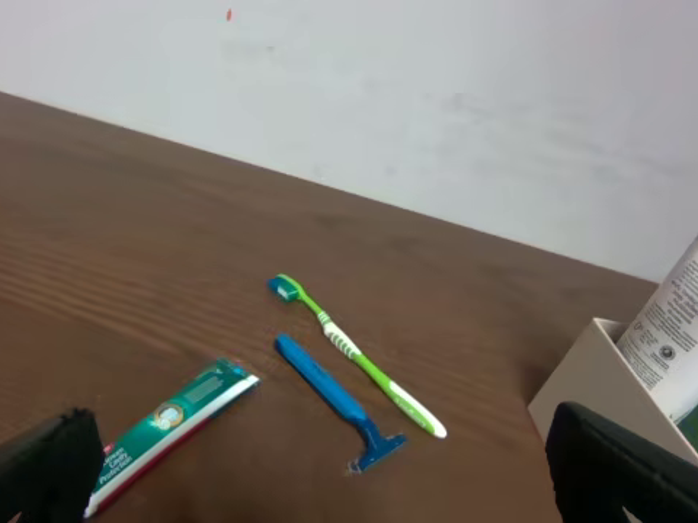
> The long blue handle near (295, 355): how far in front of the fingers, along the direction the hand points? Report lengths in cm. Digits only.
19.8
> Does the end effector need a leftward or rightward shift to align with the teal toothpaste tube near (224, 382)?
left
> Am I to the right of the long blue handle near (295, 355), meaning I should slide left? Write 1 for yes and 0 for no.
1
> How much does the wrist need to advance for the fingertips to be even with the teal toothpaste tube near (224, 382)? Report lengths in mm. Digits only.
161
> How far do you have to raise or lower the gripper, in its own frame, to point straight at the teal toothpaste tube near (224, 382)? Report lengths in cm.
down 12.5
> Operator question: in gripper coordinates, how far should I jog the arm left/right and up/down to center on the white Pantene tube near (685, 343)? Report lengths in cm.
right 20.5; down 8.1
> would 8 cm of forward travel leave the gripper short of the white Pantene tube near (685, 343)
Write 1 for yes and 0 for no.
1
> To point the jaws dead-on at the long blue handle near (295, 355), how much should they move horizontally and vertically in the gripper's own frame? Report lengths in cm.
left 1.2; down 13.2
